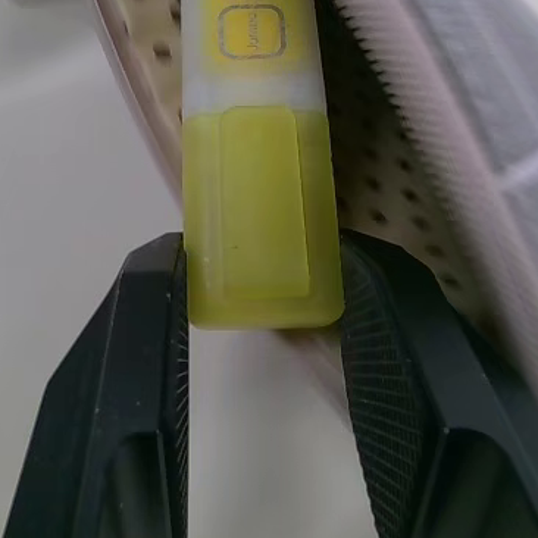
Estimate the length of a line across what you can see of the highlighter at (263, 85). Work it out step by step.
Physical span ≈ 2.3 cm
Edges: (182, 91), (323, 81)
Span in pixels = √((323 - 182)² + (91 - 81)²) = 141 px
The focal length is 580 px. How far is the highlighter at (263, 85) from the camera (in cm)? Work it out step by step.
Distance = focal length · physical span / span in pixels = 580 · 2.3 / 141 = 9.5 cm
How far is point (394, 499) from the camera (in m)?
0.07
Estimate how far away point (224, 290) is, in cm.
8.8
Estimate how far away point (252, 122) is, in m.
0.09
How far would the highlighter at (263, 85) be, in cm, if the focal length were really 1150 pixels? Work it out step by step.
Distance = focal length · physical span / span in pixels = 1150 · 2.3 / 141 = 18.8 cm
